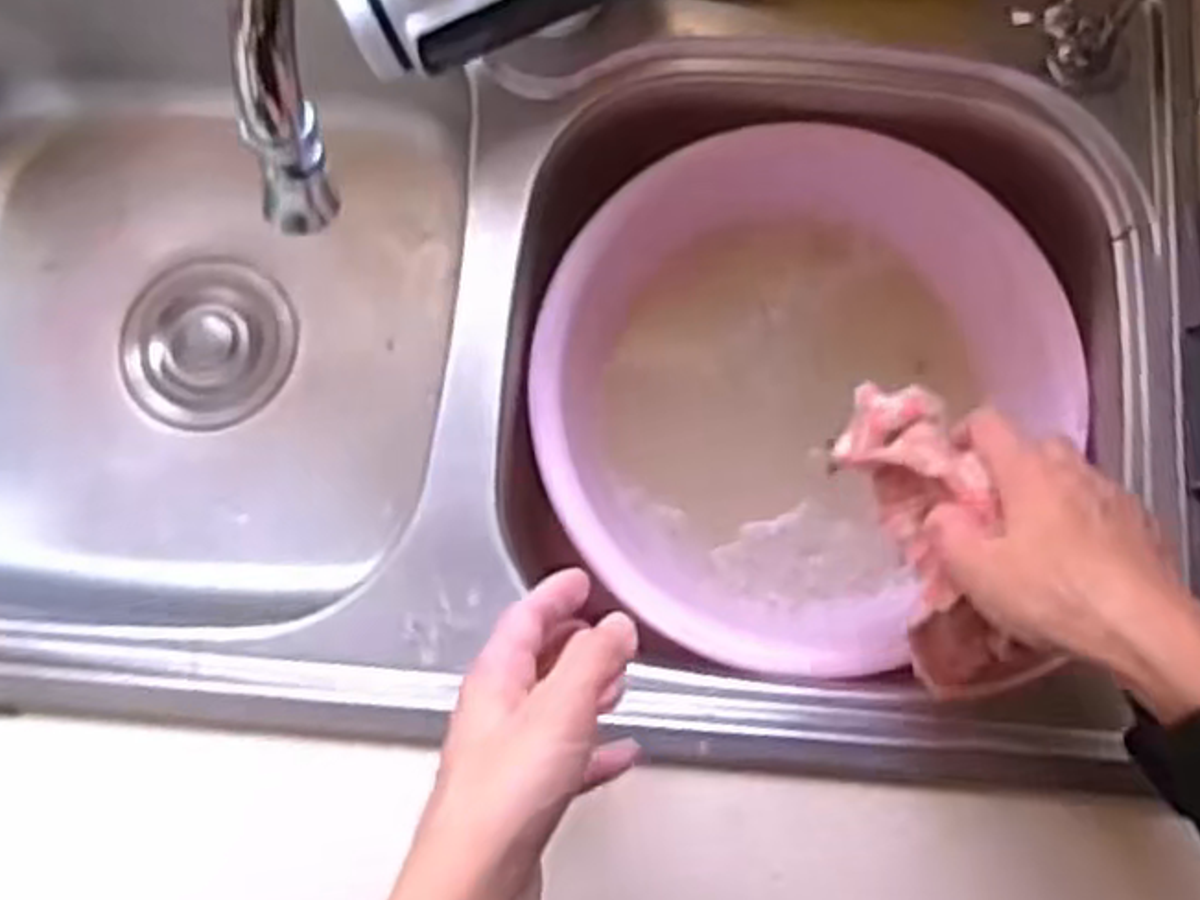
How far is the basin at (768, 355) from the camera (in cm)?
72.1
